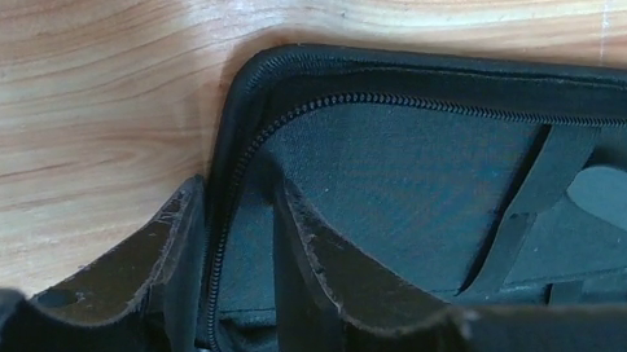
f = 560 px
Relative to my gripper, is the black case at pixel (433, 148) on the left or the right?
right
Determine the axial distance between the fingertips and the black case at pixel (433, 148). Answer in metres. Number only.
0.015
